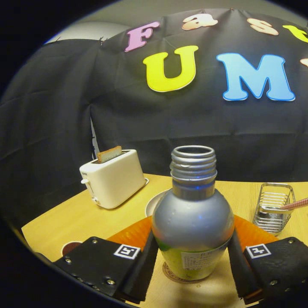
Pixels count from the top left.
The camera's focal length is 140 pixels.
Operator: Can you measure the cream toaster at (112, 180) to the spot at pixel (262, 222)? Use inches. Reply in plain English.
Robot: It comes to 16.6 inches.
Operator: Depth to the cream toaster at (112, 180), please. Use inches. Reply in plain English.
Robot: 17.0 inches from the camera.
Operator: Is the spot at pixel (187, 69) or is the bottle at (192, 223) the farther one from the camera? Reply in plain English.
Robot: The spot at pixel (187, 69) is more distant.
Operator: Please estimate how far the bottle at (192, 223) lies from the spot at pixel (187, 69). Use inches. Reply in plain English.
Robot: They're about 27.1 inches apart.
Operator: How far does the camera sit from the spot at pixel (193, 236)? Use inches. Reply in plain English.
Robot: It's roughly 2.8 inches from the lens.
Operator: Could you estimate how far the spot at pixel (262, 222) is from the camera? Use inches. Reply in plain English.
Robot: I'd say 6.7 inches.
Operator: In this image, which is closer: the spot at pixel (250, 189) or the spot at pixel (93, 106)? Reply in plain English.
Robot: The spot at pixel (250, 189) is nearer the lens.
